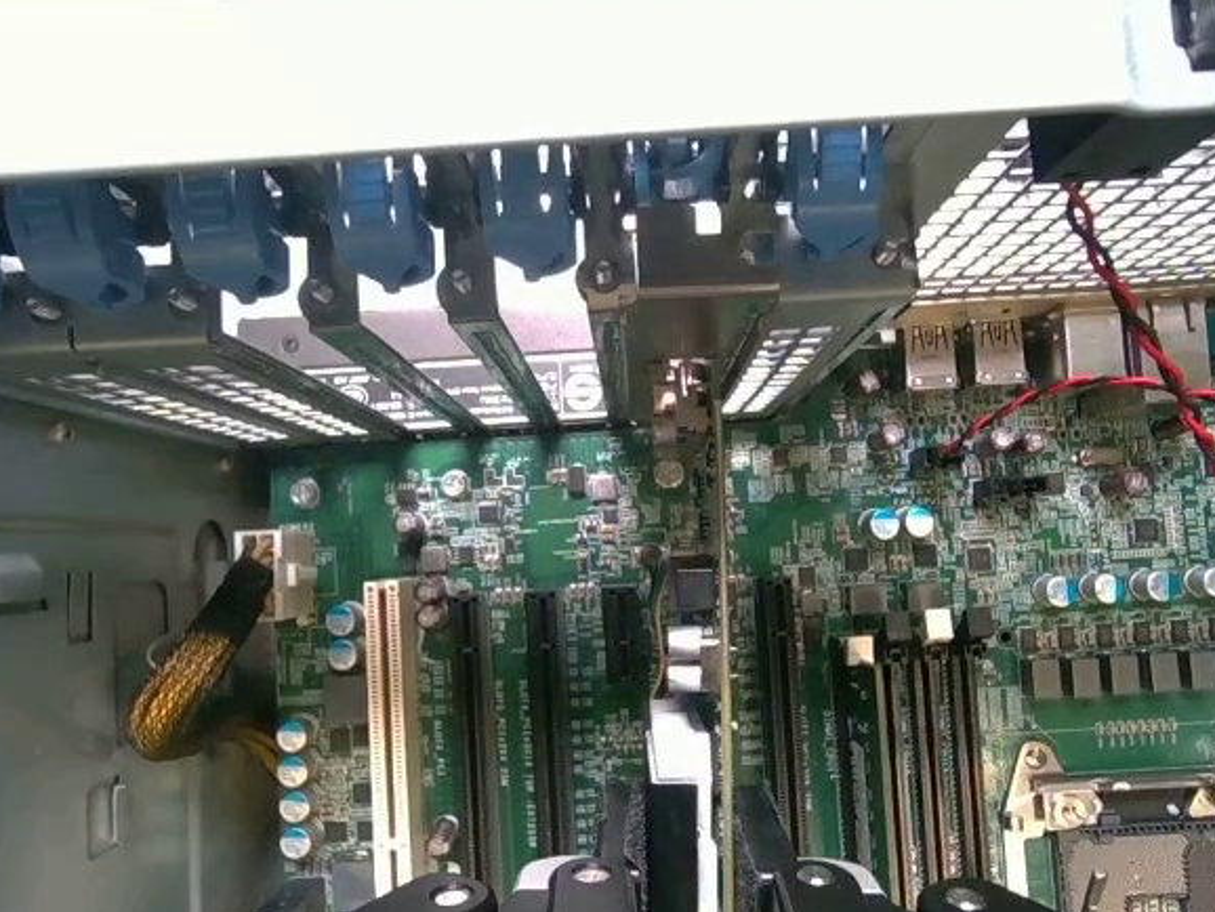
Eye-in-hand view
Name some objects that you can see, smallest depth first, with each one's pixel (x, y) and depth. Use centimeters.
- blue plastic clip: [833, 175]; 10.4 cm
- blue plastic clip: [74, 240]; 10.6 cm
- blue plastic clip: [221, 223]; 10.7 cm
- blue plastic clip: [379, 230]; 10.7 cm
- blue plastic clip: [528, 221]; 10.8 cm
- blue plastic clip: [665, 169]; 11.2 cm

